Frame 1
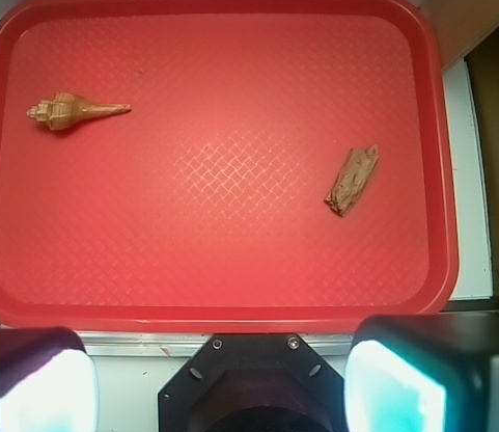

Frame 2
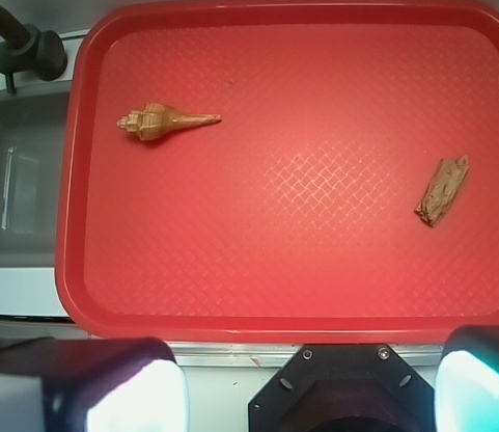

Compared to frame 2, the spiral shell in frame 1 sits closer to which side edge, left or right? Left.
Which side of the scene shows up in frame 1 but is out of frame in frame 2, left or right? Right.
